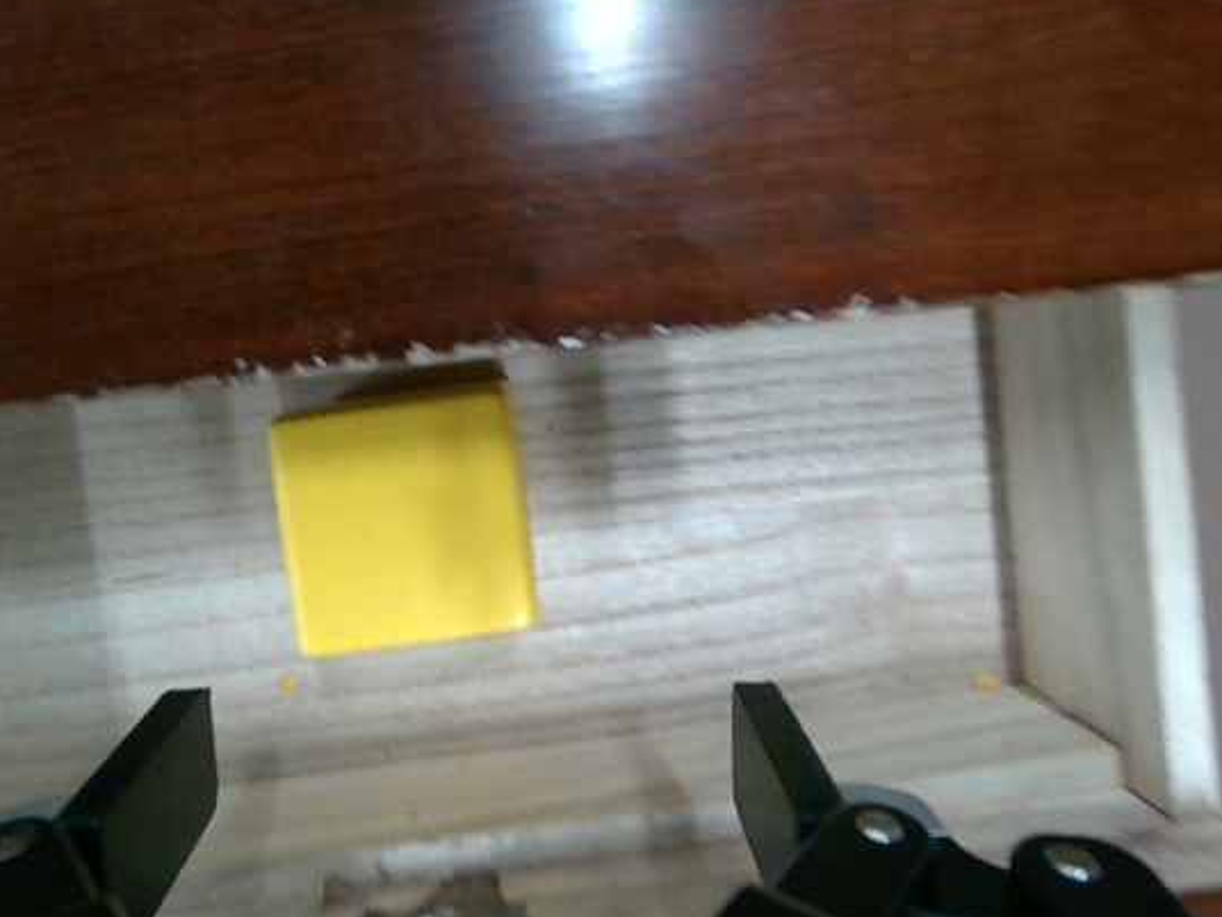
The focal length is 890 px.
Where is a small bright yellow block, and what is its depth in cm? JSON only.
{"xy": [404, 521], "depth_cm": 17.8}
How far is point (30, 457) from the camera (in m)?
0.226
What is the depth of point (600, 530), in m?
0.228
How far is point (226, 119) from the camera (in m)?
0.140
